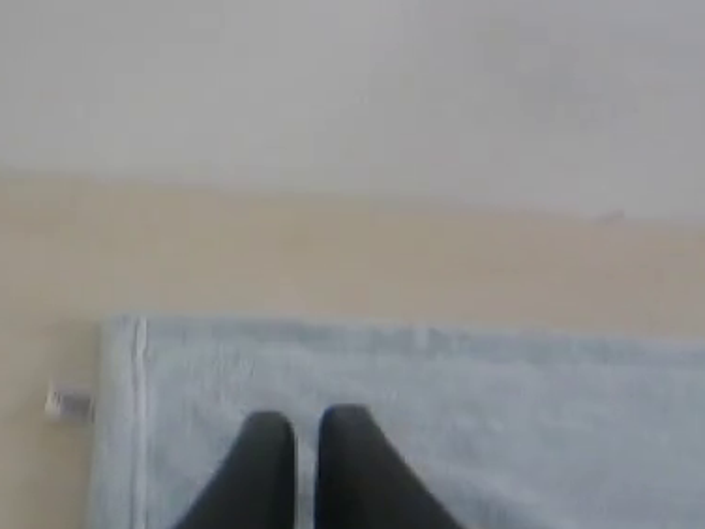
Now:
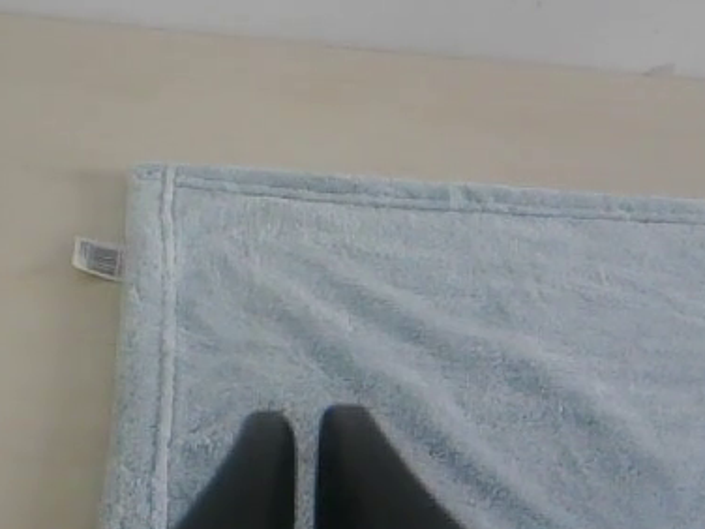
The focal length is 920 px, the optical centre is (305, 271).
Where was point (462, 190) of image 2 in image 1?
[427, 330]
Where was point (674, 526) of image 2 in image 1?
out of view
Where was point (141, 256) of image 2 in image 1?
[114, 402]
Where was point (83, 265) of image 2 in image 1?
[55, 415]
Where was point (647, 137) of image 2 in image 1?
[604, 280]
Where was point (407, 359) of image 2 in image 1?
hidden
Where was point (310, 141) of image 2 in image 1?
[280, 288]
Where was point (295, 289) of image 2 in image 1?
hidden
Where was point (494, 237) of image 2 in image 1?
[458, 377]
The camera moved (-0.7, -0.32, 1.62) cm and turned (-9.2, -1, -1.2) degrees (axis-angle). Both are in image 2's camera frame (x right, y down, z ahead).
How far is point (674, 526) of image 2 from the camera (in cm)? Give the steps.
Same point in image 1: out of view, so can't triangulate
Depth ≈ 33.7 cm
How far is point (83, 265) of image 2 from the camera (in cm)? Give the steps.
Same point in image 1: (55, 415)
Lens distortion: small
Corrected for the turn = (55, 415) rotated by (9.2, 1, 1.2) degrees = (74, 261)
Disparity in x = 74 - 83 = -9 px, too small to triangulate
Depth ≈ 41.7 cm
